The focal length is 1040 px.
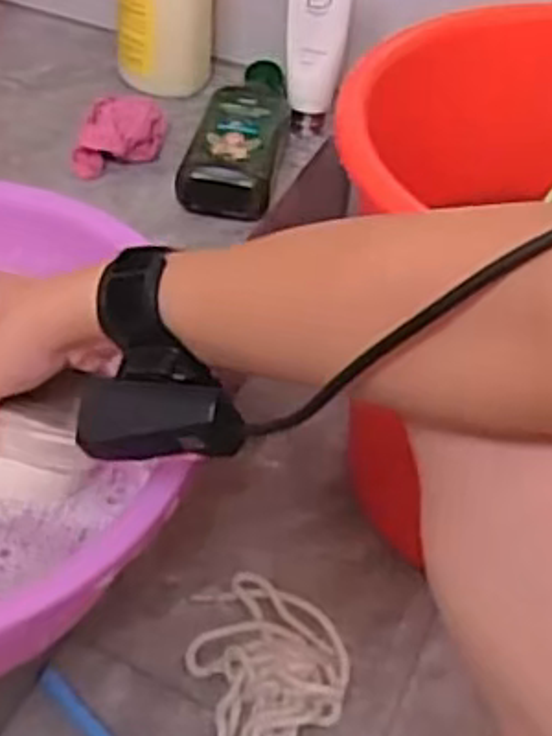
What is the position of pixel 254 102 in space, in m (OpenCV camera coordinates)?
(-0.019, -0.238, 0.913)

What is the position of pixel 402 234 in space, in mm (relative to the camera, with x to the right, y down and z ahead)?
(44, -48, 371)

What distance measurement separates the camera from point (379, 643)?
0.811 m

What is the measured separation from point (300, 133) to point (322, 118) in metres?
0.024

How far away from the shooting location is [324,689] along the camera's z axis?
749 mm

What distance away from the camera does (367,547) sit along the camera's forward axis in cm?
86.9

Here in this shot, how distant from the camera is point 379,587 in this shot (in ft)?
2.757

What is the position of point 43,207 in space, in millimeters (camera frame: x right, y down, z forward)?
(-155, -107, 674)

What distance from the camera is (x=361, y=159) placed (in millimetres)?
653

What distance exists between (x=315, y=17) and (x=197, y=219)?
207 millimetres

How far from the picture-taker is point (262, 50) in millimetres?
1039

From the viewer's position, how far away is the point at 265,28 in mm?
1019

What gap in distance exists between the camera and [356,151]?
65.5 centimetres

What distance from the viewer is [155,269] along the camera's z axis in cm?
44.7

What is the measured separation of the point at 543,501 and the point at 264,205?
518 mm
